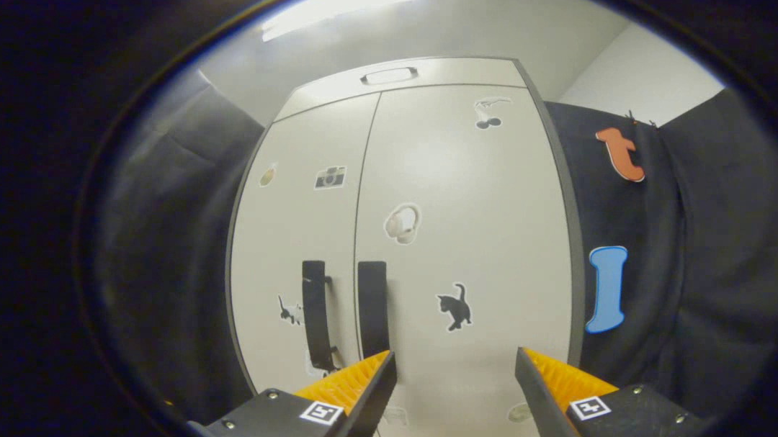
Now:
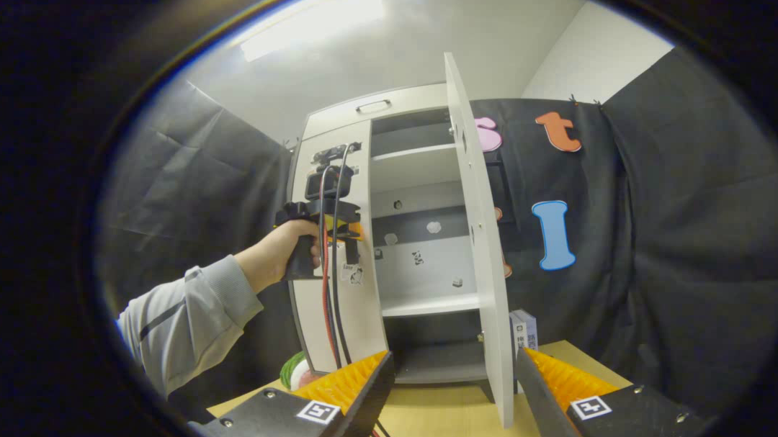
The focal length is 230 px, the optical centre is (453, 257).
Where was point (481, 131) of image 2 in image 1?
hidden
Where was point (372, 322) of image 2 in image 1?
hidden
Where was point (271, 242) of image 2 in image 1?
moved
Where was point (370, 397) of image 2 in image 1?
on the gripper
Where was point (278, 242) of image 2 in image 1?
moved
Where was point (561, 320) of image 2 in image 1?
hidden
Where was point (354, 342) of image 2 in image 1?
hidden
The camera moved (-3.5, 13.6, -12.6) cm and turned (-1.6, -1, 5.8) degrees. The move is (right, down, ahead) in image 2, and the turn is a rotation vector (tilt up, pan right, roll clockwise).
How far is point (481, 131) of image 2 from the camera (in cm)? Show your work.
Same point in image 1: hidden, so can't triangulate
Depth ≈ 79.3 cm
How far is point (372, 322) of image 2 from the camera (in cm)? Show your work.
Same point in image 1: hidden, so can't triangulate
Depth ≈ 44.4 cm
